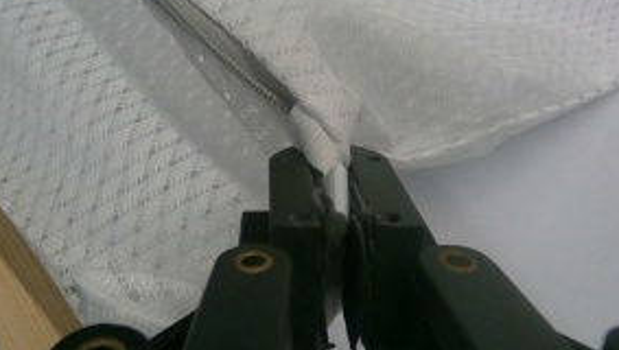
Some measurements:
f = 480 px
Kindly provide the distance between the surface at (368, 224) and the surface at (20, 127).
5.5in

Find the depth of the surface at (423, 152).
6.6in

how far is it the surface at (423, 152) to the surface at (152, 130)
3.6in

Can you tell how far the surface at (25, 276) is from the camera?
5.4in

